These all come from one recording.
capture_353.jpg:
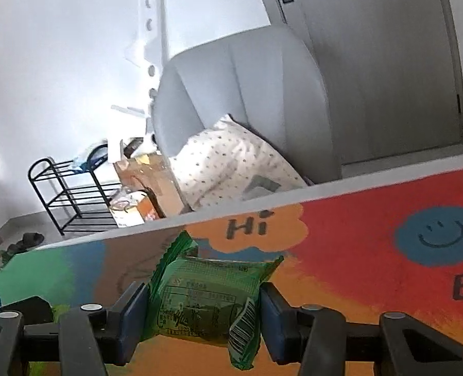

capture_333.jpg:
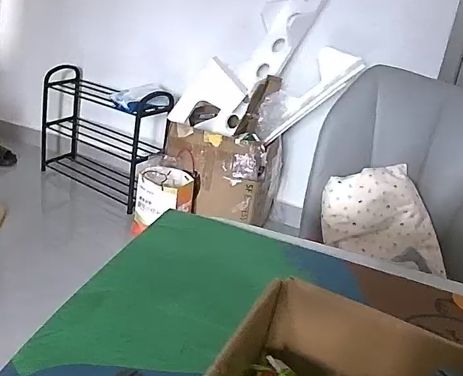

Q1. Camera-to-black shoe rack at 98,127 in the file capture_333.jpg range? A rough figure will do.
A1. 235 cm.

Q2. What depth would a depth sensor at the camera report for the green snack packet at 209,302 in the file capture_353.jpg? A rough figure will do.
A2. 12 cm.

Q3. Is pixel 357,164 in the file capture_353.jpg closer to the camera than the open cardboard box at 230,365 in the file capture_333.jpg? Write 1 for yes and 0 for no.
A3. 0

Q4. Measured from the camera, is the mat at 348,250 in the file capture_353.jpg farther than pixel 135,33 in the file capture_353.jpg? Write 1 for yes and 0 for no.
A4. 0

